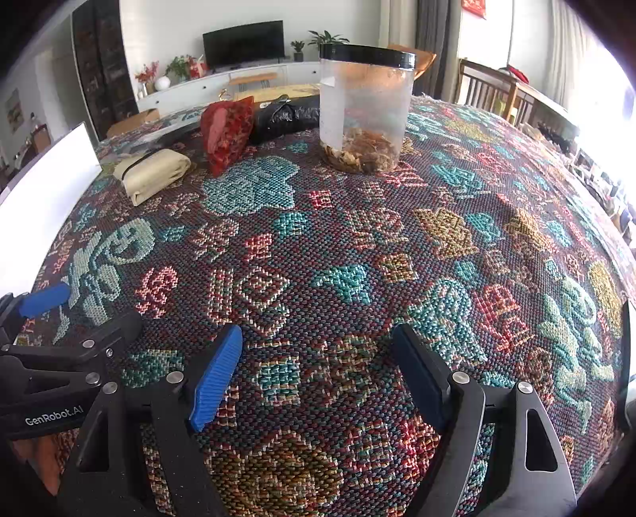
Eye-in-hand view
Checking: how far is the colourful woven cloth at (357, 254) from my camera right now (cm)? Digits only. 15.2
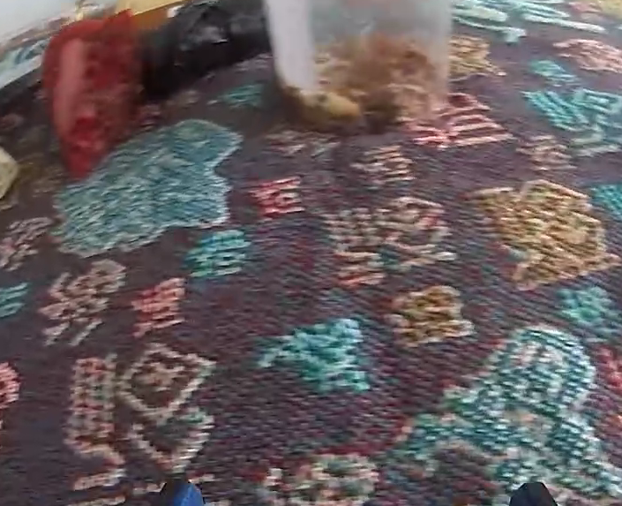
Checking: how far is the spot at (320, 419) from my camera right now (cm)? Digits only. 14.0
